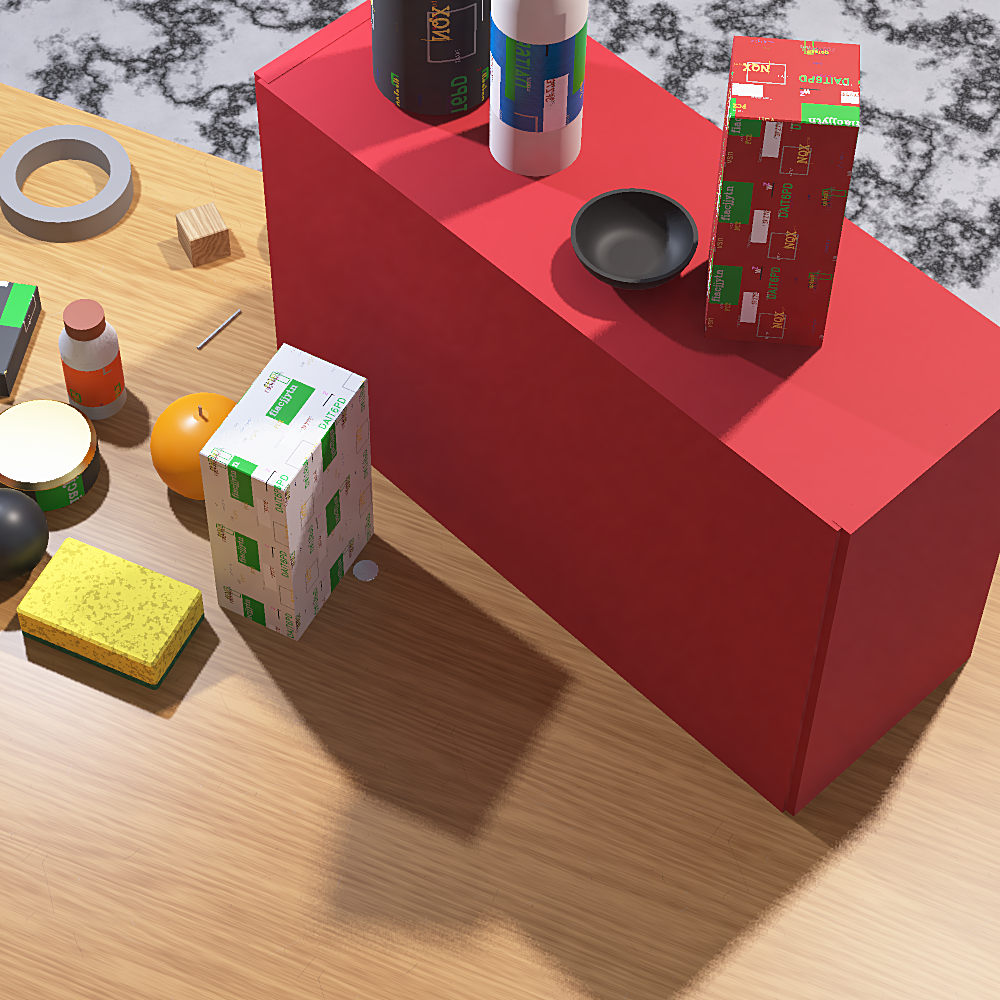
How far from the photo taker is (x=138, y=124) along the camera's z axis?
3.076 m

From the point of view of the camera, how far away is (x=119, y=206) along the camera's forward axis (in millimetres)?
2103

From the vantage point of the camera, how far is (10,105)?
2.189 m

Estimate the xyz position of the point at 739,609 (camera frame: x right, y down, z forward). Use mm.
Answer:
(152, 70, 1675)

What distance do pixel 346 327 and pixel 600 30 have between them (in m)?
1.409

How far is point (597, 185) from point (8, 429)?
20.11 inches

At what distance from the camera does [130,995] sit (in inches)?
67.12

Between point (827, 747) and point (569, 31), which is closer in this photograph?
point (569, 31)

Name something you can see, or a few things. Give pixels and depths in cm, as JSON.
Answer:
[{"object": "box", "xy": [781, 188], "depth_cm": 151.0}, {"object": "sponge", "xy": [111, 613], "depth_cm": 184.5}]

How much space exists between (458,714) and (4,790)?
12.40 inches

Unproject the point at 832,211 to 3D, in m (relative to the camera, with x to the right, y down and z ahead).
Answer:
(0.192, -0.167, 1.522)

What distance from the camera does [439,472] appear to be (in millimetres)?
1887

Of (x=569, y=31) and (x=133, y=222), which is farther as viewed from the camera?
(x=133, y=222)

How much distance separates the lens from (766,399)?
159.3 centimetres

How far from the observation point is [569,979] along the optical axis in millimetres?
1716

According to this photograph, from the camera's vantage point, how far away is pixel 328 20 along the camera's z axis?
10.452 ft

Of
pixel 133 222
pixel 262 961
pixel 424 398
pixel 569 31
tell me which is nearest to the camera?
pixel 569 31

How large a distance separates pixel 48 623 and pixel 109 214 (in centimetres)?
40.5
